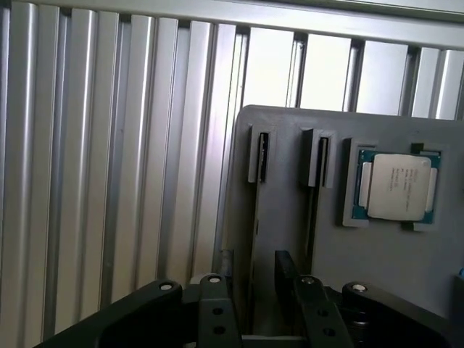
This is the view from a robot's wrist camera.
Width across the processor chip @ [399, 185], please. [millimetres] 37
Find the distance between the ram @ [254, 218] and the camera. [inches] 7.5
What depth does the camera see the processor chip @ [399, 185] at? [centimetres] 18.0
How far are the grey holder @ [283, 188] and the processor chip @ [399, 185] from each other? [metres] 0.073
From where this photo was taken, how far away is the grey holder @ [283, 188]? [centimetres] 19.3
